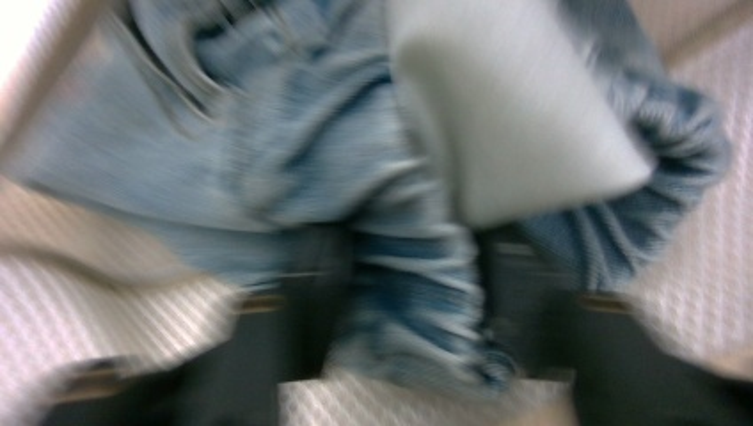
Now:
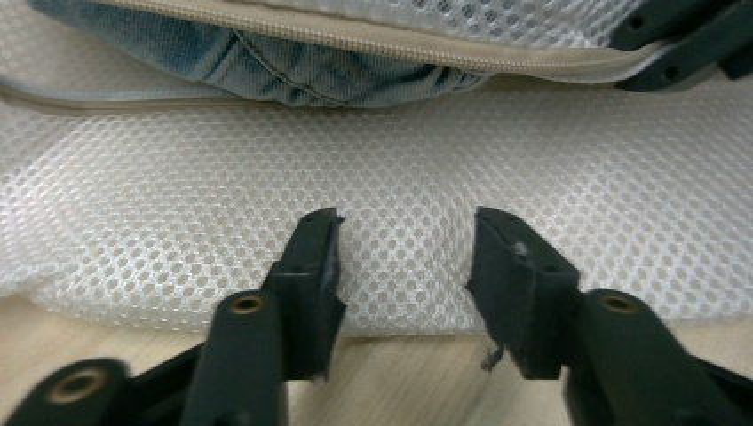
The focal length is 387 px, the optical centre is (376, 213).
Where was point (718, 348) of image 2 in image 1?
out of view
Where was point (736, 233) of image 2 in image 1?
out of view
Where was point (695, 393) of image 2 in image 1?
on the gripper
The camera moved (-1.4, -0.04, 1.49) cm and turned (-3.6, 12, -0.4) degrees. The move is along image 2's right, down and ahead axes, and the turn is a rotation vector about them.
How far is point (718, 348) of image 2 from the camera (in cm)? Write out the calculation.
Match in image 1: out of view, so can't triangulate
Estimated depth ≈ 9.3 cm
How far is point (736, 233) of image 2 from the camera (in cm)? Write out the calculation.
Match in image 1: out of view, so can't triangulate
Estimated depth ≈ 10.1 cm
